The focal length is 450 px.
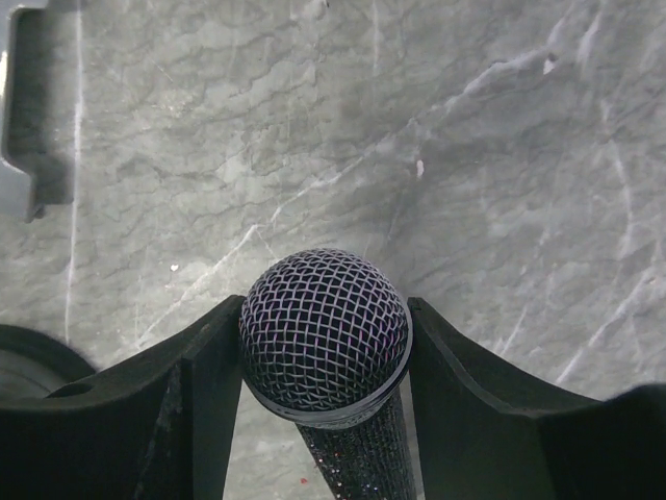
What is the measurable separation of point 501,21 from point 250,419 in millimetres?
241

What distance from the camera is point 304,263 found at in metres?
0.133

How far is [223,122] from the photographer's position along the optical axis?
0.203 meters

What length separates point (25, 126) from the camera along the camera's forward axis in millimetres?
200

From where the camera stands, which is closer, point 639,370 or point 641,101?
point 641,101

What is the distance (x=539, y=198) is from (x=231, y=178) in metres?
0.151

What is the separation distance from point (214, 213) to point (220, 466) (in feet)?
0.428

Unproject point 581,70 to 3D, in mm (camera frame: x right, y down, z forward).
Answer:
(113, -82, 202)

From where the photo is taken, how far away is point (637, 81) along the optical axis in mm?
204

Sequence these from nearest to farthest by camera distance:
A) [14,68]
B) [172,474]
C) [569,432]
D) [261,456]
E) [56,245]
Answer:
[569,432] < [172,474] < [14,68] < [56,245] < [261,456]

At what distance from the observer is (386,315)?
12.5 cm

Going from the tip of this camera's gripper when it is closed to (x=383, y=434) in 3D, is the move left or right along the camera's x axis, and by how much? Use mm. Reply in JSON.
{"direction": "right", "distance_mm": 18}

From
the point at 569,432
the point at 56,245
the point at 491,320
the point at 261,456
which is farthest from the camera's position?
the point at 261,456

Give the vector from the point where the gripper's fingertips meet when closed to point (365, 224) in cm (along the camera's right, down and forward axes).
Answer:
(1.8, -3.1, 7.4)

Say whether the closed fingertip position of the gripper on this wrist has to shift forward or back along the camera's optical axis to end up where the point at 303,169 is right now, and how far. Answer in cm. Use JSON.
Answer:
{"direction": "forward", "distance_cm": 6.3}

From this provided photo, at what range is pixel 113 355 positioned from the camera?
0.243m

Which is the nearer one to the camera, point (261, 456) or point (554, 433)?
point (554, 433)

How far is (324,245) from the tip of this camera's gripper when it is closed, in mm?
79

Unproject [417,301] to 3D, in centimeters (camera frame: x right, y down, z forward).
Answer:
(2.5, 1.5, 13.5)

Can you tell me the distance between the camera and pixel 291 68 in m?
0.196

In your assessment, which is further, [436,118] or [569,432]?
[436,118]

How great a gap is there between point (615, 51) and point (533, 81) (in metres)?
0.039

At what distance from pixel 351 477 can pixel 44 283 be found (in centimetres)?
17.7

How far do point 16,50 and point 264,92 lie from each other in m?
0.103

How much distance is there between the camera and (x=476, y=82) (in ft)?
0.661

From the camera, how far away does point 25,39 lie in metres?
0.187

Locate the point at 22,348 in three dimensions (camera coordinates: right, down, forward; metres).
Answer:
(-0.155, 0.049, 0.228)
